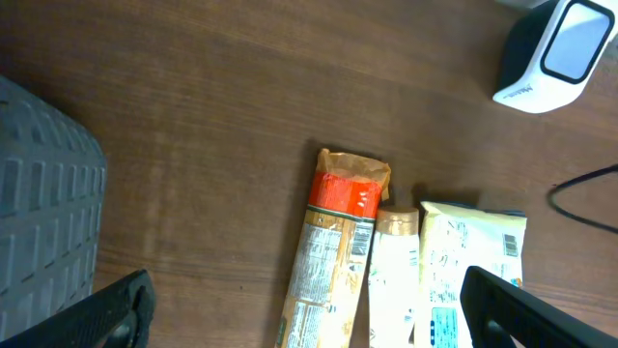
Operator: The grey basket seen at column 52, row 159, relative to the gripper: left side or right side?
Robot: left
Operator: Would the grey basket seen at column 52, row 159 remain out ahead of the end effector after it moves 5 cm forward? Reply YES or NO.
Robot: YES
